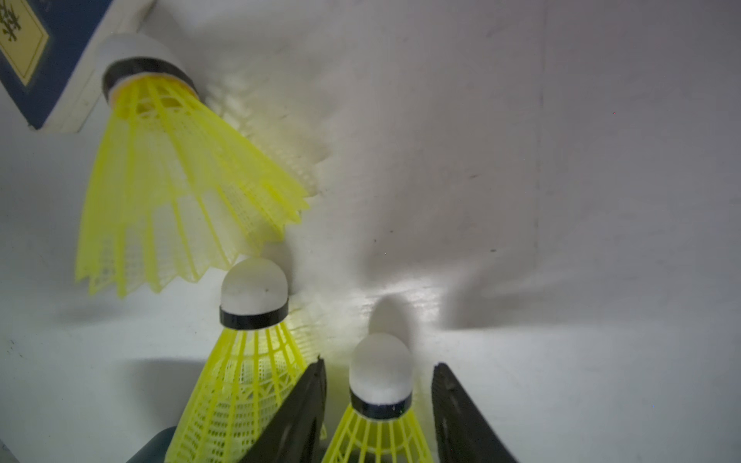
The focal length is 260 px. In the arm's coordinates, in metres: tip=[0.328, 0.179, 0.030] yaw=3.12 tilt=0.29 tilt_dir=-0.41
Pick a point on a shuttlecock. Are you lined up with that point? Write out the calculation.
Shuttlecock: pixel (379, 431)
Going straight down, the gripper lands at: (376, 367)
Error right in the image: about 0.003 m
Error up in the image: about -0.019 m
Image right, in the arm's axes = (cos(yaw), sin(yaw)) = (cos(3.12), sin(3.12)) = (-1.000, 0.022)
Image up, in the arm's axes = (-sin(yaw), cos(yaw)) = (-0.022, -1.000)
Move = error right * image right + error up * image up = 0.003 * (-1.000, 0.022) + (-0.019) * (-0.022, -1.000) = (-0.003, 0.019) m
Goal = tip + move = (0.328, 0.179) + (-0.003, 0.019) = (0.325, 0.198) m
Distance to move = sqrt((-0.003)^2 + 0.019^2) = 0.019 m
Lined up (within 0.02 m)? 0.019 < 0.02, so yes
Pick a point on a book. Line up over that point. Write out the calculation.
Book: pixel (63, 47)
Going straight down, the gripper lands at: (376, 367)
Error right in the image: about -0.132 m
Error up in the image: about 0.107 m
Image right, in the arm's axes = (cos(yaw), sin(yaw)) = (cos(3.12), sin(3.12)) = (-1.000, 0.022)
Image up, in the arm's axes = (-sin(yaw), cos(yaw)) = (-0.022, -1.000)
Move = error right * image right + error up * image up = -0.132 * (-1.000, 0.022) + 0.107 * (-0.022, -1.000) = (0.130, -0.110) m
Goal = tip + move = (0.328, 0.179) + (0.130, -0.110) = (0.458, 0.069) m
Distance to move = sqrt(0.130^2 + (-0.110)^2) = 0.170 m
Lined up before the move (within 0.02 m)? 0.170 >= 0.02, so no
